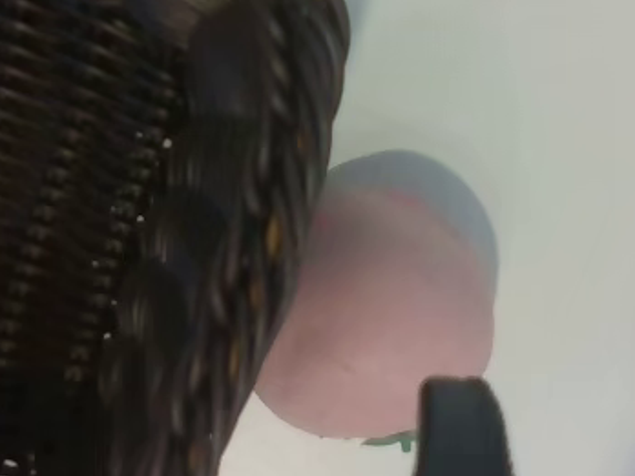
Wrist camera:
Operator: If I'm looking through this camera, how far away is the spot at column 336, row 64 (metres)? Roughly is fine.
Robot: 0.18
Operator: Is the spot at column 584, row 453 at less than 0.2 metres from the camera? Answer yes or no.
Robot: No.
